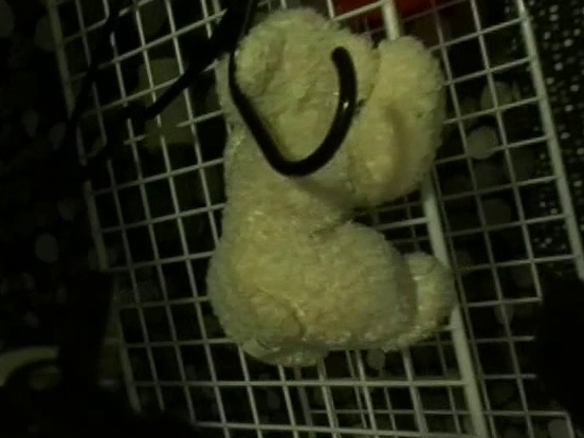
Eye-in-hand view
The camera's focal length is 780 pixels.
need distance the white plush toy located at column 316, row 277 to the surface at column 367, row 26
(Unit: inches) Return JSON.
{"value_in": 5.3}
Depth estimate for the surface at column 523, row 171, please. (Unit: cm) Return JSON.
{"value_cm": 57.9}
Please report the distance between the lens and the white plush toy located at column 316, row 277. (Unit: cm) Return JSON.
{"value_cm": 34.7}
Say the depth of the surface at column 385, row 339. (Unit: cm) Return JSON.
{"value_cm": 36.9}
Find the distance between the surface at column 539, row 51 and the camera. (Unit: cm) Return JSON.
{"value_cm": 54.4}
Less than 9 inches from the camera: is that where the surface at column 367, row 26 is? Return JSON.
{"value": false}
